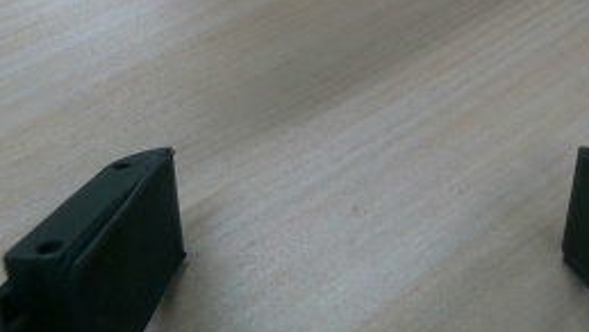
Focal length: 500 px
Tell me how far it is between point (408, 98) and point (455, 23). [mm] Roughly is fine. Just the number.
29

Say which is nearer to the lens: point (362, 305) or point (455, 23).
point (362, 305)

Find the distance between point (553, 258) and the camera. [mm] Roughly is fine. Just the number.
101

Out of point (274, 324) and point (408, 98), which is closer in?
point (274, 324)

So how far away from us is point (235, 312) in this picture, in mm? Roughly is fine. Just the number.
101

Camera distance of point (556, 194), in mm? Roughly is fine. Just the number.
107

